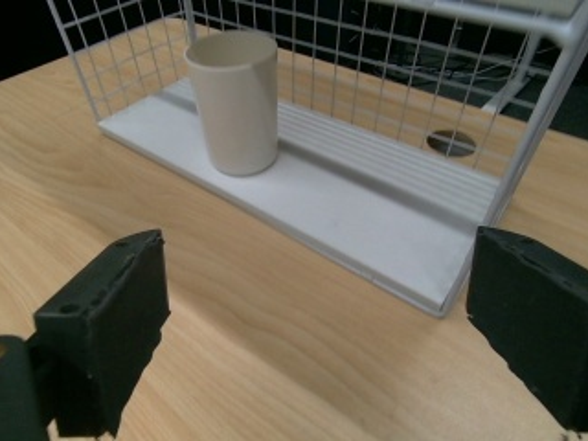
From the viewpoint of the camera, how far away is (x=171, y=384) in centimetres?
24.3

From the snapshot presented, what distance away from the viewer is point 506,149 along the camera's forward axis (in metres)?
0.408

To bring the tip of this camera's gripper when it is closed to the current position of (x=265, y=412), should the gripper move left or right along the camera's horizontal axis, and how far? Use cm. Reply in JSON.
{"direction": "left", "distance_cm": 2.2}

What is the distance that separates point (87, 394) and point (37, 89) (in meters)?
0.589

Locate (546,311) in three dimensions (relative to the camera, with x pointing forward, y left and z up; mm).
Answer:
(72, -45, -16)

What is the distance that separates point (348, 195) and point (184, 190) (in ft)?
0.497

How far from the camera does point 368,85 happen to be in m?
0.510

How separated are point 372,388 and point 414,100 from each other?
35.8 centimetres

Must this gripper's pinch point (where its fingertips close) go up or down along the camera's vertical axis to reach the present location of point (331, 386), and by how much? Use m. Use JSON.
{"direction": "down", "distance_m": 0.094}

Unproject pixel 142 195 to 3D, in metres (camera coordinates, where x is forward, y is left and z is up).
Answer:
(0.366, 0.141, 0.023)

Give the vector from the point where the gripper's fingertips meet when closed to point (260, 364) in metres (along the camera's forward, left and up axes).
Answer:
(0.139, 0.027, -0.085)

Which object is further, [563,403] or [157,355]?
[157,355]

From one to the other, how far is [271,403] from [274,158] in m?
0.210

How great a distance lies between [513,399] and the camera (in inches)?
9.27

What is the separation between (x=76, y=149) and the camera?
1.379 feet

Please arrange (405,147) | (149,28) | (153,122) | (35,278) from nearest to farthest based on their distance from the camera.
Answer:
(35,278)
(405,147)
(153,122)
(149,28)

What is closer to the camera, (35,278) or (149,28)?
(35,278)

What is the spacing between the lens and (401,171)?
359mm

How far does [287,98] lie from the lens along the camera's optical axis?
0.489m

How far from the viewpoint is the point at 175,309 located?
28.0 centimetres

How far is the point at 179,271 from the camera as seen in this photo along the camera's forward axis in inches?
11.98

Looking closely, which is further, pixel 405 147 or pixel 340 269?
pixel 405 147

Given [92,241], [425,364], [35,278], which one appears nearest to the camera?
[425,364]

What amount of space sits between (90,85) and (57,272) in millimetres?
325

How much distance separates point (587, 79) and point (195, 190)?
217.6 cm

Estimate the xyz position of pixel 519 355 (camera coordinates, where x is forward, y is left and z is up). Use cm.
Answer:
(7.9, -4.4, -2.6)

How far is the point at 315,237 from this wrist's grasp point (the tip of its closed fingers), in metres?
0.194
